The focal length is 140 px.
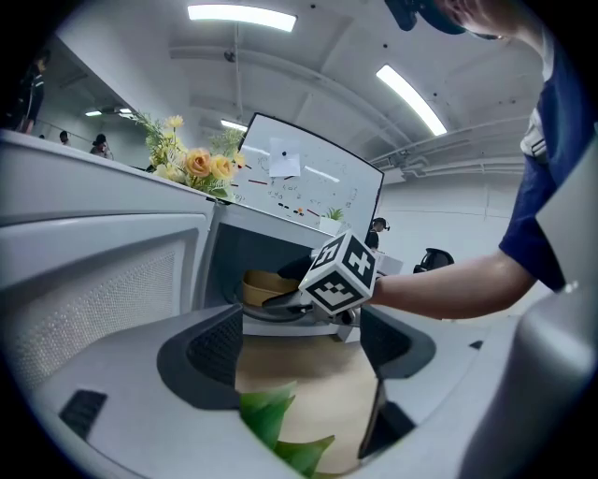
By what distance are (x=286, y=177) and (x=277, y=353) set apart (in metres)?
0.95

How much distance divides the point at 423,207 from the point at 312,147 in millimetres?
2858

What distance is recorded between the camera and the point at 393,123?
190.5 cm

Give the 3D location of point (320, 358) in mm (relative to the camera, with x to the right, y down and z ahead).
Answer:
(42, 257, 248)

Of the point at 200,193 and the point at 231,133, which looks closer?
the point at 200,193

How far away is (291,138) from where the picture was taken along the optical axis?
89.3cm

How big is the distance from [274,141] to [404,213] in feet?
10.43

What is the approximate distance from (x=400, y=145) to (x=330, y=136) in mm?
1647

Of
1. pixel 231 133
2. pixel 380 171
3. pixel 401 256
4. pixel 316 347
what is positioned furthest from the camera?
pixel 401 256

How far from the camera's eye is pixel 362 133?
8.306ft

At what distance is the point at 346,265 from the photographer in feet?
0.48

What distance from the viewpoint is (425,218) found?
2.29 m

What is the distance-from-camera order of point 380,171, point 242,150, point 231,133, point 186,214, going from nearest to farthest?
1. point 186,214
2. point 231,133
3. point 242,150
4. point 380,171

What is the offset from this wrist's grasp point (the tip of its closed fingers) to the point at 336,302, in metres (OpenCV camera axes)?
(0.037, 0.026, 0.054)

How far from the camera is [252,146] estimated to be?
838 mm

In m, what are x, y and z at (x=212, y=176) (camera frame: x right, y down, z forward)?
(-0.129, -0.092, 0.178)

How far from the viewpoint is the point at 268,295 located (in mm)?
289

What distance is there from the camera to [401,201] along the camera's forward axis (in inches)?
114.06

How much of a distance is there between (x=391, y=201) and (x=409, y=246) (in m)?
1.29

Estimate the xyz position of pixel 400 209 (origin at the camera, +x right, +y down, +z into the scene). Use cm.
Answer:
(234.1, -70.6, 287.8)

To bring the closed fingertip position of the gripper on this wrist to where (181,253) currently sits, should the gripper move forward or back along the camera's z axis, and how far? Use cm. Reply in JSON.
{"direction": "forward", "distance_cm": 2.0}

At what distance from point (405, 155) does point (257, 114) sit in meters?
3.08

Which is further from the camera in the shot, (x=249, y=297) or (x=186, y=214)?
(x=249, y=297)

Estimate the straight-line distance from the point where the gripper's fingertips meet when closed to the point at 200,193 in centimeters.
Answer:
14.8

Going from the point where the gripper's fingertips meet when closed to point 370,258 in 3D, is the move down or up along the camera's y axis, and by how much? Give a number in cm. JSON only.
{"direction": "up", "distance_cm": 2.7}

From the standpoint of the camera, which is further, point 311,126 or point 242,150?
point 311,126

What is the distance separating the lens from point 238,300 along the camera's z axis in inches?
11.36
